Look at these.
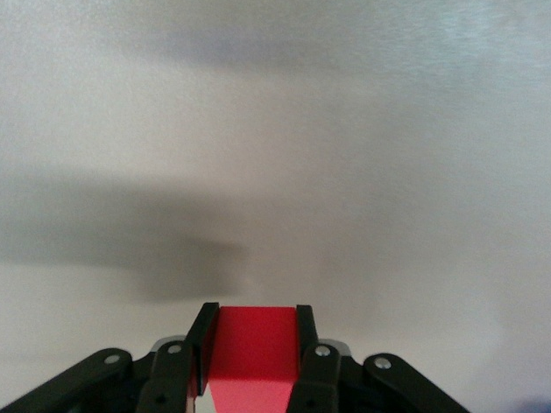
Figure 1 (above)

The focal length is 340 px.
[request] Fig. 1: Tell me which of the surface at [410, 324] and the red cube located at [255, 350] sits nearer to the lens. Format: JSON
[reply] {"result": "red cube located at [255, 350]"}
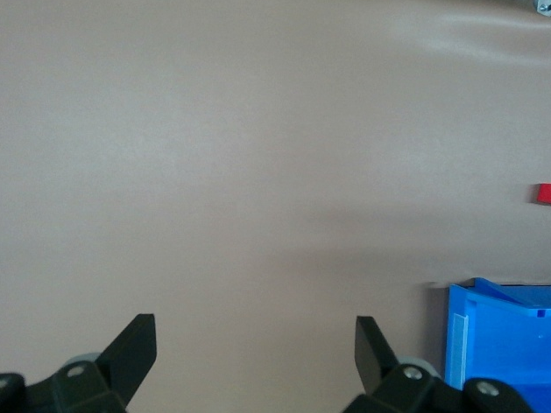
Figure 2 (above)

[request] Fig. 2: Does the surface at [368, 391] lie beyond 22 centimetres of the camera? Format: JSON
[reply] {"result": false}
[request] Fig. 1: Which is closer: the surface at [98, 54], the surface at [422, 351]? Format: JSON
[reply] {"result": "surface at [98, 54]"}
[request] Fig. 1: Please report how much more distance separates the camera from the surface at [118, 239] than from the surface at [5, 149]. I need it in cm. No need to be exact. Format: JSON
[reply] {"result_cm": 3}
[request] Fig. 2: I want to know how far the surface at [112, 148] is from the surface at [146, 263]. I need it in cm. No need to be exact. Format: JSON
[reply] {"result_cm": 21}
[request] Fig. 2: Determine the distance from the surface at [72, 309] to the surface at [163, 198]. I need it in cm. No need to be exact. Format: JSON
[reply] {"result_cm": 27}
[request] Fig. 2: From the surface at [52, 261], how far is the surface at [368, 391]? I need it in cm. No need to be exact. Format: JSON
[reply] {"result_cm": 67}
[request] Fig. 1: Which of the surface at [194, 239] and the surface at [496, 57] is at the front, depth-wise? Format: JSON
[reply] {"result": "surface at [496, 57]"}
